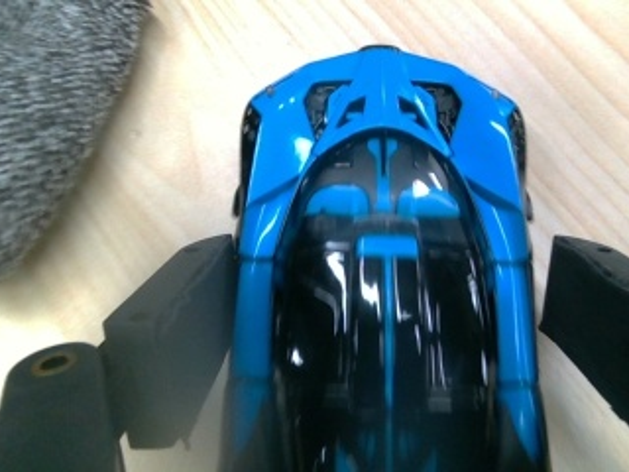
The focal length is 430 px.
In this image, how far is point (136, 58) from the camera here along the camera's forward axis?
142mm

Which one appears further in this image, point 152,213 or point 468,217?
point 152,213

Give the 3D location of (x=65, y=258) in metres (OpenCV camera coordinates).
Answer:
(-0.068, 0.006, 0.124)

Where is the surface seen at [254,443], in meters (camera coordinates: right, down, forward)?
(-0.010, 0.034, 0.071)

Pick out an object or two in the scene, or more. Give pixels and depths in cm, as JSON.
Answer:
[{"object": "car", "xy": [384, 244], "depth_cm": 7.4}]

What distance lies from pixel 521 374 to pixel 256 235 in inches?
2.12

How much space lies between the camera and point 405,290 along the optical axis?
72 mm

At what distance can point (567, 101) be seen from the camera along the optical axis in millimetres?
122

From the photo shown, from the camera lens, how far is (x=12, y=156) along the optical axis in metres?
0.10

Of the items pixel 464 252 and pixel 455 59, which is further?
pixel 455 59

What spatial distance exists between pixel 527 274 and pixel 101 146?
12.3 cm

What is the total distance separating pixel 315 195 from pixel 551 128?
0.08 m

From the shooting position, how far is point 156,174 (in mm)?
129

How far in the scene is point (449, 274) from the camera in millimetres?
74

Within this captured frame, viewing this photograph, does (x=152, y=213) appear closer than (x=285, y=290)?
No

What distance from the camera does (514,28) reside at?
0.13 metres

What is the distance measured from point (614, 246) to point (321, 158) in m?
0.09

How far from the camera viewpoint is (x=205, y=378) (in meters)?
0.08
